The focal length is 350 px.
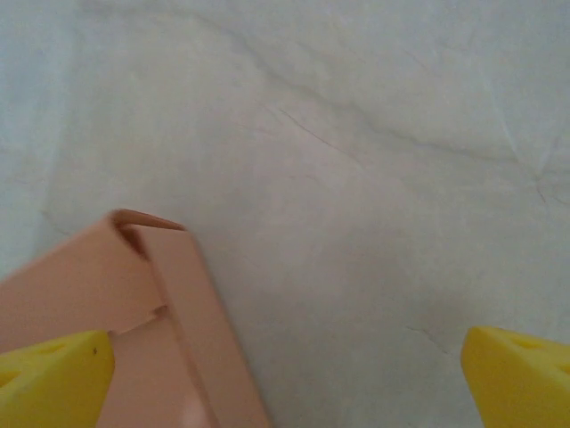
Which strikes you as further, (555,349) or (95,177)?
(95,177)

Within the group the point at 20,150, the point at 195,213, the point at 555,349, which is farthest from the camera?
the point at 20,150

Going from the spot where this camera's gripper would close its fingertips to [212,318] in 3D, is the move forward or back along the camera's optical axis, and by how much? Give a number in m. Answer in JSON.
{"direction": "forward", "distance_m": 0.037}

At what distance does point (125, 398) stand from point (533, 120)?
194mm

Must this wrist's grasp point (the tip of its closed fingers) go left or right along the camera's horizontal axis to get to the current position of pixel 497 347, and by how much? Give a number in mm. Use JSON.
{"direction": "right", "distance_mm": 48}

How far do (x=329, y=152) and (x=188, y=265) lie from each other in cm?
7.0

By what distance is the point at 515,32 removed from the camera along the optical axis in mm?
127

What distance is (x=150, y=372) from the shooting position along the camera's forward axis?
147 millimetres

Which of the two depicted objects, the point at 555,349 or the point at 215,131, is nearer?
the point at 555,349

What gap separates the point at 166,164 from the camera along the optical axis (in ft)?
0.510

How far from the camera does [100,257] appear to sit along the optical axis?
0.109 metres

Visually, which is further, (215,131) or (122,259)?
(215,131)

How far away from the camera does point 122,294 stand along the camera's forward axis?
0.373 feet

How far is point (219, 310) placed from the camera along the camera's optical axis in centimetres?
13.8

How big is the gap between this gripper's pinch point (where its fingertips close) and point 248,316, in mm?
49

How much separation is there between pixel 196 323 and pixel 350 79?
109 millimetres

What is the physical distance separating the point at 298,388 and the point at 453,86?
128 mm

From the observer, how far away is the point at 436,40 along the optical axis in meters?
0.133

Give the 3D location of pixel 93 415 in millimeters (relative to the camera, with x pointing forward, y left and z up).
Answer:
(86, 47, -50)

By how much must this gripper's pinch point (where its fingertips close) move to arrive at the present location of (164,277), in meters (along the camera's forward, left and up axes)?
(0.018, 0.038, 0.015)

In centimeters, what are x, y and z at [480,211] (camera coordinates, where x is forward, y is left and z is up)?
(12.4, -7.1, 0.1)

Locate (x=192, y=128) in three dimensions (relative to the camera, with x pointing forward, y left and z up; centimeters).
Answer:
(15.4, 3.9, 3.8)

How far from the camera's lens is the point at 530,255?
0.119 meters

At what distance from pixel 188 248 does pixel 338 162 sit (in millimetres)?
68

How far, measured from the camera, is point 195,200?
0.150 m

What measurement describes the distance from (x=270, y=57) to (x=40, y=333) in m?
0.136

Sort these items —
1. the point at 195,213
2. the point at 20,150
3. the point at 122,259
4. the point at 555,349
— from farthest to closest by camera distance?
the point at 20,150 → the point at 195,213 → the point at 122,259 → the point at 555,349
